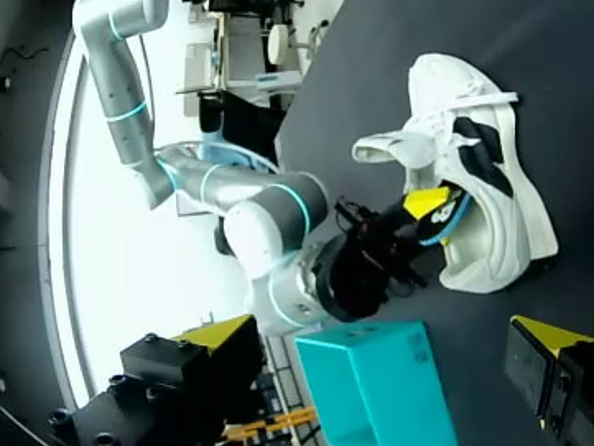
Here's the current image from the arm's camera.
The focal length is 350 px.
[request] how much deeper in the frame is the spot at column 278, row 404 than the spot at column 504, row 259
[reply] 92.5 inches
[request] Say which is nearer to the lens: the spot at column 203, row 74 or the spot at column 422, row 178.
[reply] the spot at column 422, row 178
[request] How far is the spot at column 504, row 259 from the spot at column 278, row 404?
[reply] 110.0 inches
[request] What depth does the camera see the spot at column 297, row 254 at?
[reply] 18.1 inches
[request] What distance separates the spot at column 297, row 254 from the spot at column 422, row 178?
[reply] 7.7 inches
[request] Does the camera see the spot at column 231, row 53 from a shorter distance than the spot at column 481, row 209? Answer yes or no.
[reply] no
[request] Now find how far the spot at column 481, row 209 is from the spot at column 231, row 53.
[reply] 163.1 inches
